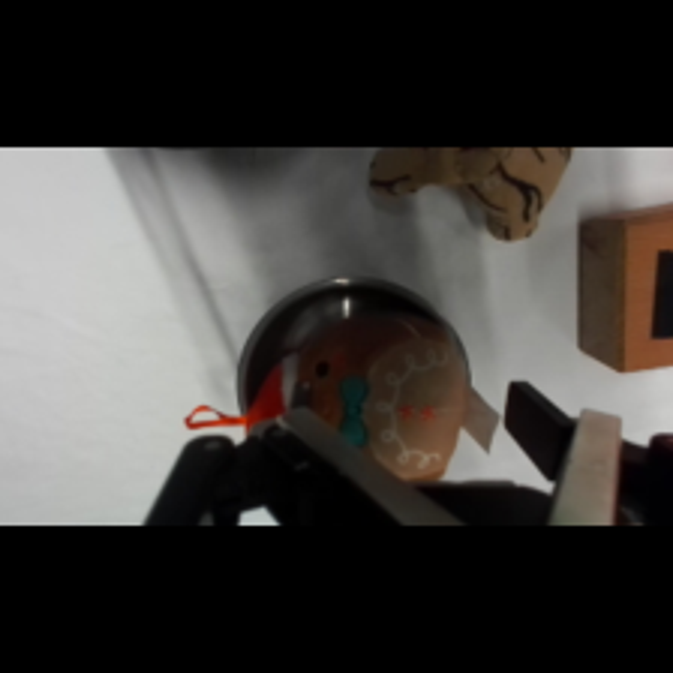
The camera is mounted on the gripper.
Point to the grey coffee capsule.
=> can't see any grey coffee capsule
From the camera's point of view, is the small shiny metal bowl at pixel (x=286, y=338) more than 0.5 m away?
=> no
Depth estimate for point (x=641, y=380), please. In m, please. Leave out the unit.
=> 0.257
